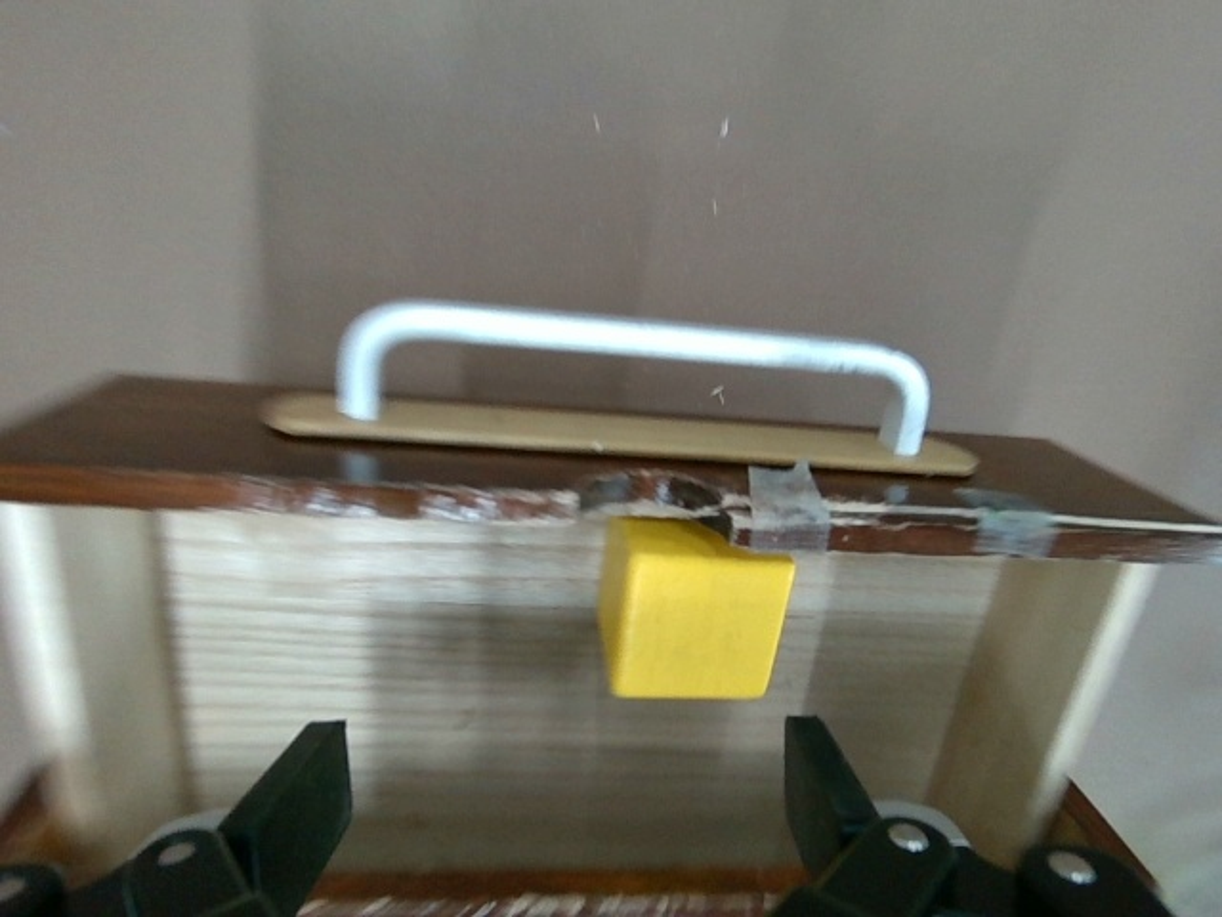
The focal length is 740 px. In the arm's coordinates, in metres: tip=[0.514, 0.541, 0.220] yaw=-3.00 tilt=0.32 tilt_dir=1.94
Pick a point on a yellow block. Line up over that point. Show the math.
Yellow block: at (690, 602)
Where the gripper would land: (558, 523)
Gap right in the picture ≈ 0.035 m
Gap up in the picture ≈ 0.000 m
Picture right, in the arm's axes = (cos(yaw), sin(yaw)) = (cos(-3.00), sin(-3.00)) = (-0.990, -0.141)
Picture up, in the arm's axes = (-sin(yaw), cos(yaw)) = (0.141, -0.990)
Move = gap right × picture right + gap up × picture up = 0.035 × (-0.990, -0.141) + 0.000 × (0.141, -0.990) = (-0.035, -0.005) m
Target = tip + move = (0.514, 0.541) + (-0.035, -0.005) = (0.479, 0.536) m
Length of the move = √((-0.035)² + (-0.005)²) = 0.035 m
Lined up already (within 0.02 m)? 0.035 ≥ 0.02, so no
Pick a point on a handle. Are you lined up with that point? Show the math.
Handle: at (417, 319)
Where the gripper would land: (558, 523)
Gap right in the picture ≈ -0.033 m
Gap up in the picture ≈ 0.077 m
Picture right, in the arm's axes = (cos(yaw), sin(yaw)) = (cos(-3.00), sin(-3.00)) = (-0.990, -0.141)
Picture up, in the arm's axes = (-sin(yaw), cos(yaw)) = (0.141, -0.990)
Move = gap right × picture right + gap up × picture up = -0.033 × (-0.990, -0.141) + 0.077 × (0.141, -0.990) = (0.044, -0.072) m
Target = tip + move = (0.514, 0.541) + (0.044, -0.072) = (0.558, 0.469) m
Length of the move = √(0.044² + (-0.072)²) = 0.084 m
Lined up (within 0.02 m)? 0.084 ≥ 0.02, so no
